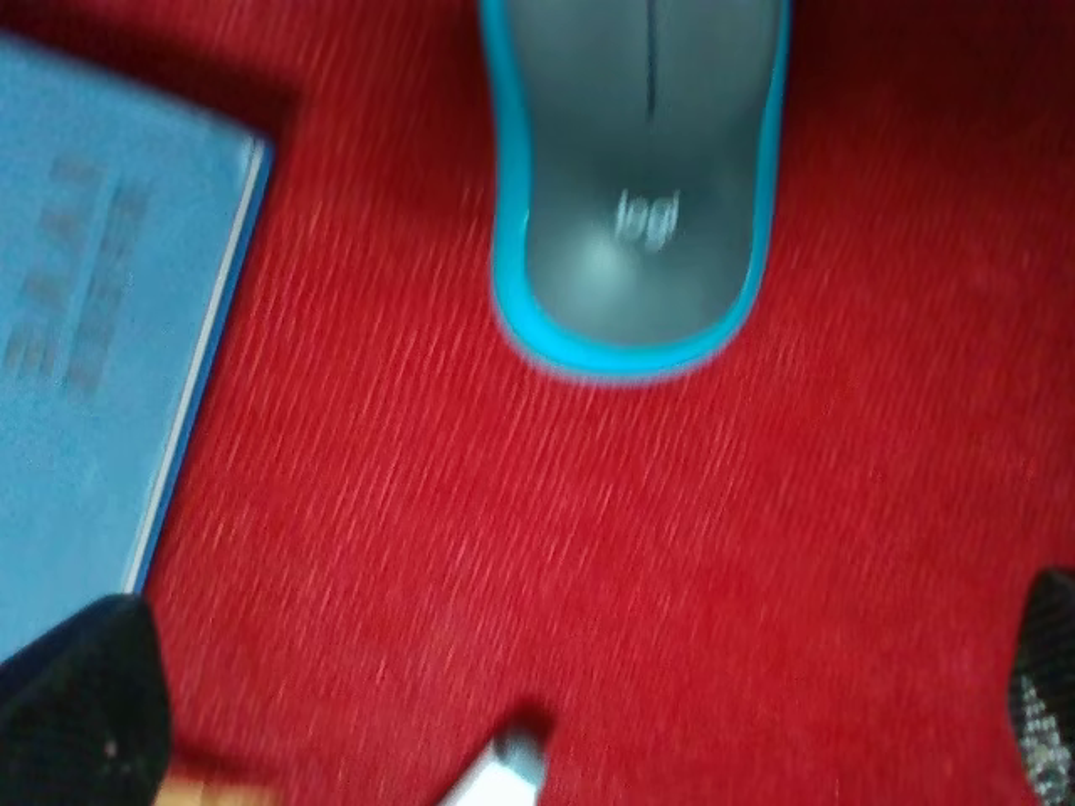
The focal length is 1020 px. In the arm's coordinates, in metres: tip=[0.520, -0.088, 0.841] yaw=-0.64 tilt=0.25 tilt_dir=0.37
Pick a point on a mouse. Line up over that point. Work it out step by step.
Mouse: at (639, 177)
Spot straight below the gripper: (499, 463)
Error right in the picture ≈ 0.022 m
Error up in the picture ≈ 0.059 m
Picture right, in the arm's axes = (cos(yaw), sin(yaw)) = (cos(-0.64), sin(-0.64)) = (0.802, -0.597)
Picture up, in the arm's axes = (-sin(yaw), cos(yaw)) = (0.597, 0.802)
Move = error right * picture right + error up * picture up = 0.022 * (0.802, -0.597) + 0.059 * (0.597, 0.802) = (0.053, 0.034) m
New position = tip + move = (0.520, -0.088) + (0.053, 0.034) = (0.573, -0.054) m
Distance to move = sqrt(0.053^2 + 0.034^2) = 0.063 m
Lined up before moving (within 0.02 m)? 0.063 >= 0.02, so no
